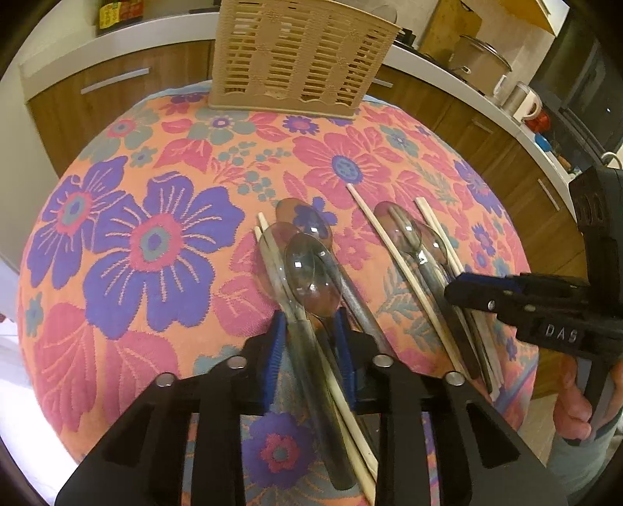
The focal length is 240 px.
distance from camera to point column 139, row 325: 4.1in
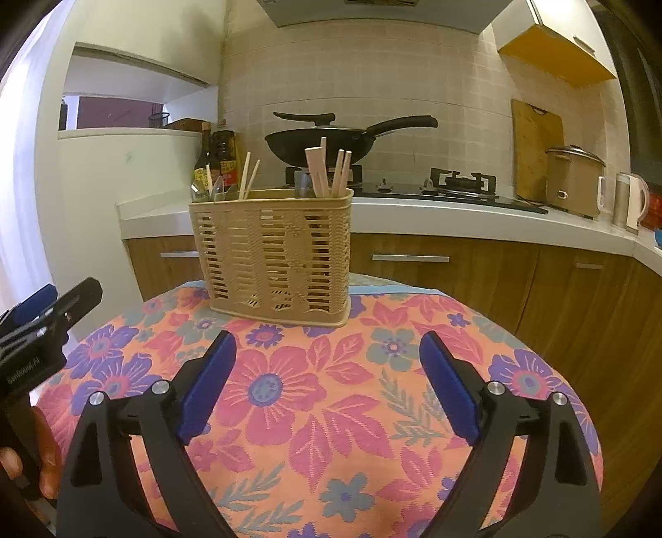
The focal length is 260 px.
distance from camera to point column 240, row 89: 33.2in
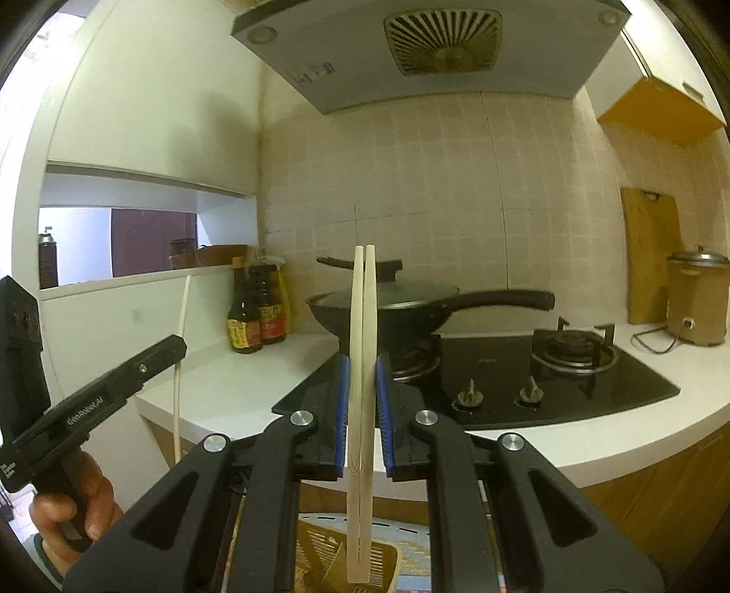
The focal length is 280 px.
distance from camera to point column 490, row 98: 26.1in
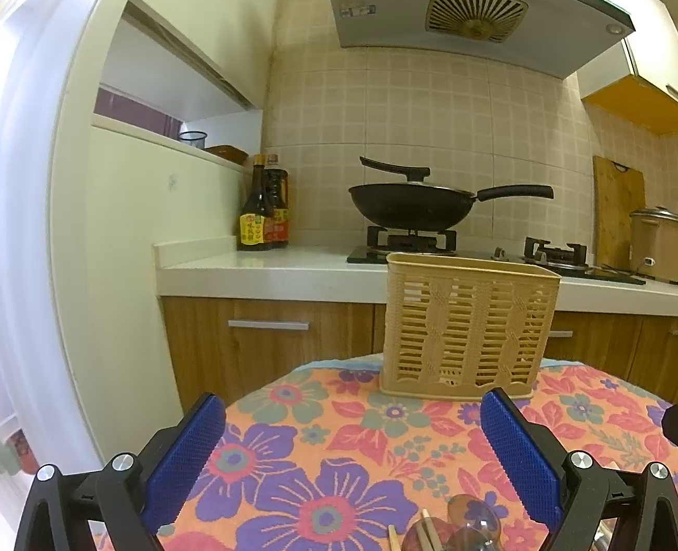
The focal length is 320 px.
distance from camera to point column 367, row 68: 38.4in
